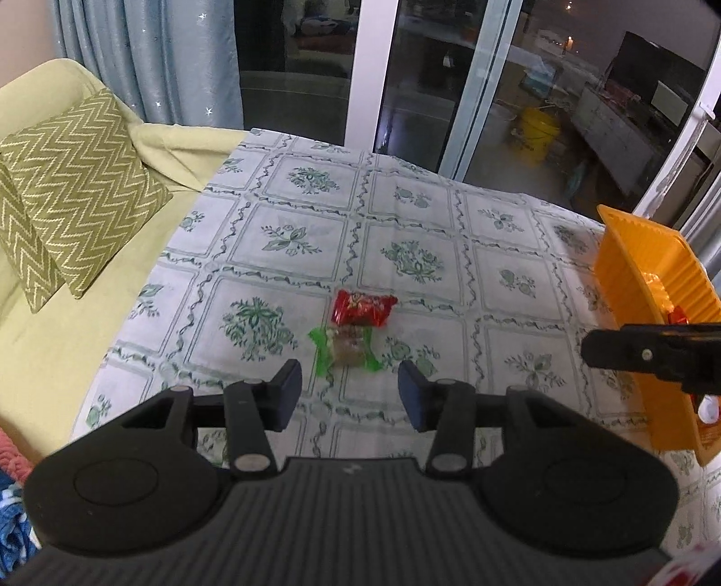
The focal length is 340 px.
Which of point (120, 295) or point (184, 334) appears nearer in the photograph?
point (184, 334)

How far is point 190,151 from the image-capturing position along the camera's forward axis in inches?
29.11

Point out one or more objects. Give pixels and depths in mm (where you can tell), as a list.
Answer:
- patterned tablecloth [406,217]: 314 mm
- pale green sofa [54,325]
- yellow bucket [539,135]: 1952 mm
- green-edged clear snack packet [348,350]
- red snack packet [362,308]: 227 mm
- tray [651,267]

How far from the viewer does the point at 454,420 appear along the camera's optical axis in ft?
0.259

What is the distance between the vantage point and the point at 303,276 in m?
0.254

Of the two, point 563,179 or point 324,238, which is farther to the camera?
point 563,179

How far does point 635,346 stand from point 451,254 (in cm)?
19.1

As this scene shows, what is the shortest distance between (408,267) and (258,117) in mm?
1168

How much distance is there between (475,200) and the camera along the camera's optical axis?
0.353 m

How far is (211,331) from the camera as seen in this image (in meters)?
0.214

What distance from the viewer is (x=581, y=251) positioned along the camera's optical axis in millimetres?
329

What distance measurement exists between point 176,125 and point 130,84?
25.4cm

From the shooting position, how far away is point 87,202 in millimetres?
546

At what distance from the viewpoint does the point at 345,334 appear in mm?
213

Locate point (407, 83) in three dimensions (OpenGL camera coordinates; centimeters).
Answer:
(16.9, 61.3, -88.3)

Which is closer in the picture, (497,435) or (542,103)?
(497,435)

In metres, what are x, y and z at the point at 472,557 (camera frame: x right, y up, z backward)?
(0.018, -0.041, -0.036)

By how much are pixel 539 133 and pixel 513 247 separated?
2251 millimetres
